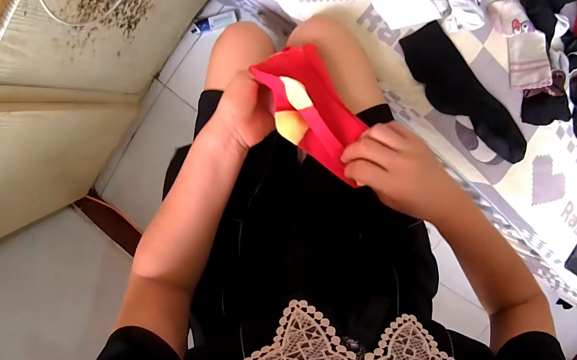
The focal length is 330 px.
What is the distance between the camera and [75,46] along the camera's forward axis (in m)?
0.44

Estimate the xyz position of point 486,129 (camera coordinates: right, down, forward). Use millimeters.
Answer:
(330, -77, 472)

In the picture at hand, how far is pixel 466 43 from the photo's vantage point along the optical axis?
1.460ft

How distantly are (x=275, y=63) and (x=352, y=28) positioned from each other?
18.0 centimetres

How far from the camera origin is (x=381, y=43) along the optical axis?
460 millimetres

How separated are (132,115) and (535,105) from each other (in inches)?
38.51

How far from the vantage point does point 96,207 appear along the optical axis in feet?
3.08

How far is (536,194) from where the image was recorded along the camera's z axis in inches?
19.88

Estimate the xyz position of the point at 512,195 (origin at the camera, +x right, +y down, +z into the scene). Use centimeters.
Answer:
(41.7, 4.2, 51.4)

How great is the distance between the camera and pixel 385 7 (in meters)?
0.44

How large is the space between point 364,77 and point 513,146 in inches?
12.16

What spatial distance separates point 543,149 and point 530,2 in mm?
278

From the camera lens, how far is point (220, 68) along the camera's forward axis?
45.4 cm

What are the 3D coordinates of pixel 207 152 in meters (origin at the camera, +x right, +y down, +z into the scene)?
(-0.088, -0.028, 0.349)

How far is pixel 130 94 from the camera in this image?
2.500 feet

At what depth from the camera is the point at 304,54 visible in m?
0.37
